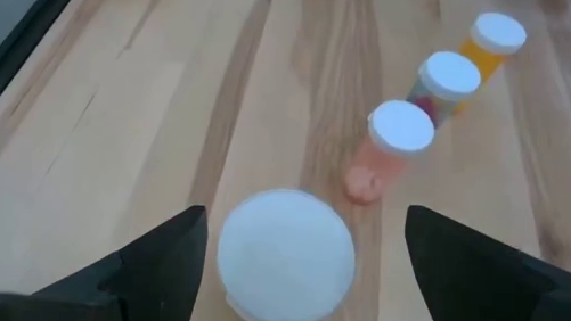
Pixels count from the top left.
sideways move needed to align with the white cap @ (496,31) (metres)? Right: 0.113 metres.
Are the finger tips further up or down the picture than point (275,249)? Up.
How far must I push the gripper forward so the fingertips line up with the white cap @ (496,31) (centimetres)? 10.8 centimetres.
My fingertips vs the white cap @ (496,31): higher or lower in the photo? Lower.
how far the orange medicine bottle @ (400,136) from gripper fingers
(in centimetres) 6.9 centimetres.
